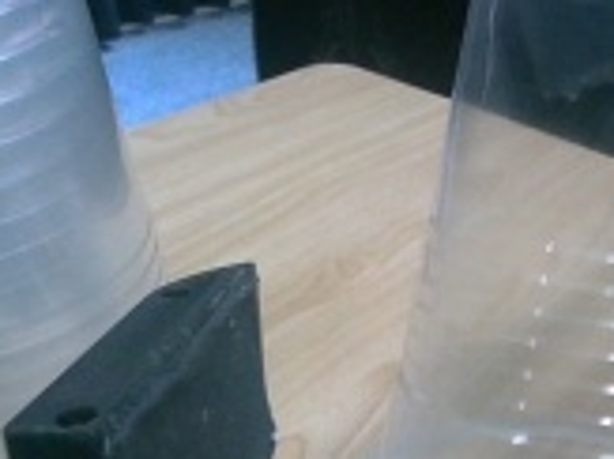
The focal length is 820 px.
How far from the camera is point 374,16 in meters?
1.451

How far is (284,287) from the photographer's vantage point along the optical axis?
0.365 metres

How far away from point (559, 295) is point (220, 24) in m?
2.465

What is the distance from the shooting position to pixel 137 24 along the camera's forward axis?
238.4 centimetres

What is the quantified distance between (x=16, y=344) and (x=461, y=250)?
0.218 ft

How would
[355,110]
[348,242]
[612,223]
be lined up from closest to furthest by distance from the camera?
1. [612,223]
2. [348,242]
3. [355,110]

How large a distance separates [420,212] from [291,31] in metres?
1.117

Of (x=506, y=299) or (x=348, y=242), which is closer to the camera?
(x=506, y=299)

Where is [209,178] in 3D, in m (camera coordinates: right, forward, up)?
(-0.048, 0.454, 0.026)

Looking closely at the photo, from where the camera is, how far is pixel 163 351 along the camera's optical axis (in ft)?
0.274

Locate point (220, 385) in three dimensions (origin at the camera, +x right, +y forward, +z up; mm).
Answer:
(-9, 90, -17)

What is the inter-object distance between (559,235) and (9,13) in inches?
2.93

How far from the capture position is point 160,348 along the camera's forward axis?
84 mm

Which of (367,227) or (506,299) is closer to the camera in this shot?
(506,299)

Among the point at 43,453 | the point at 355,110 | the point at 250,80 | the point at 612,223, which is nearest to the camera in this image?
the point at 43,453

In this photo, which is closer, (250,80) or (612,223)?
(612,223)

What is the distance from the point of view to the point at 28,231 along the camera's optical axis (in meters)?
0.125

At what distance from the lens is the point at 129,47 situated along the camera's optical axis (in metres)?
2.326

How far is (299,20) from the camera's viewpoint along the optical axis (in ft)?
4.810

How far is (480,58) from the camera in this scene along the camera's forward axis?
10.7 cm

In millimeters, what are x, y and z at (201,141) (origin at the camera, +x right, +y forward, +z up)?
(-56, 493, 49)

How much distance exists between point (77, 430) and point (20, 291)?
6.1 cm
